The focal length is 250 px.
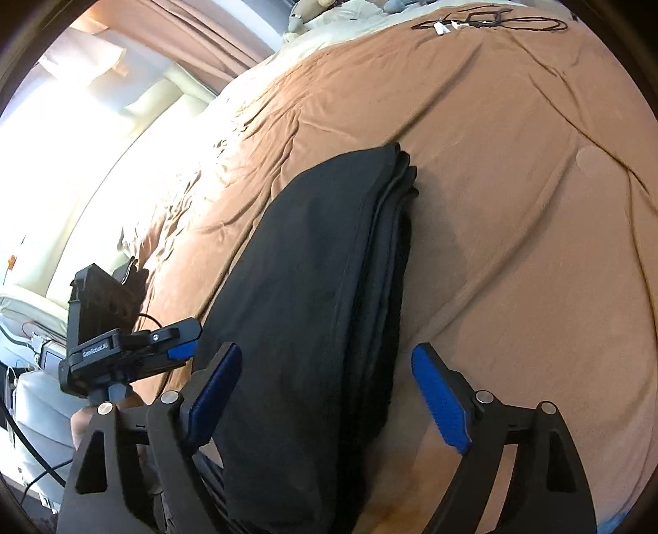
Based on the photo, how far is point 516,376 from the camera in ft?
0.429

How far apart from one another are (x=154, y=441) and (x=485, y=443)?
0.294ft

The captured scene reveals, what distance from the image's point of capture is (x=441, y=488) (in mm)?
116

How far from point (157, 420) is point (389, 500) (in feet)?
0.521

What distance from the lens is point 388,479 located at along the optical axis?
0.450 ft

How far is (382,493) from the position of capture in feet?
0.436

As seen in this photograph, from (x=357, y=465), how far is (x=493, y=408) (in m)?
0.129

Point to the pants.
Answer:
(321,296)

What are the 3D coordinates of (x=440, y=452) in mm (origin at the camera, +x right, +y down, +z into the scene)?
(71, 111, 131)

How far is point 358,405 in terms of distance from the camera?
0.149m

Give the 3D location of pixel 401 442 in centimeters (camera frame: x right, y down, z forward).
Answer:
(4.9, 11.0, 14.9)

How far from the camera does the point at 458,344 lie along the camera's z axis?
167mm

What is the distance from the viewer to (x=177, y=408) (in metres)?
0.065

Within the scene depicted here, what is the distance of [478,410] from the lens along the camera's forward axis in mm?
65
